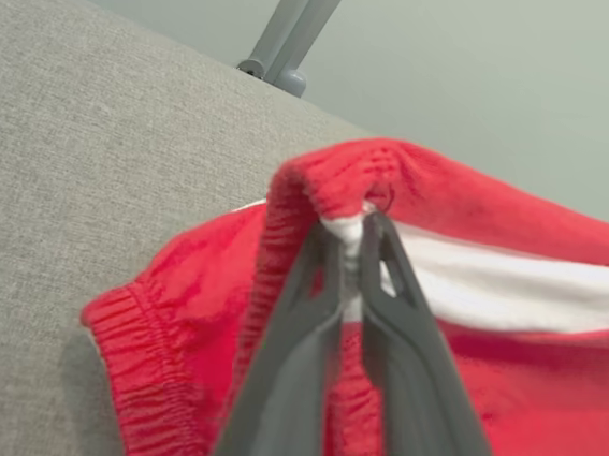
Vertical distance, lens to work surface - 16.4 centimeters
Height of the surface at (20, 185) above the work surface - 0.0 centimeters
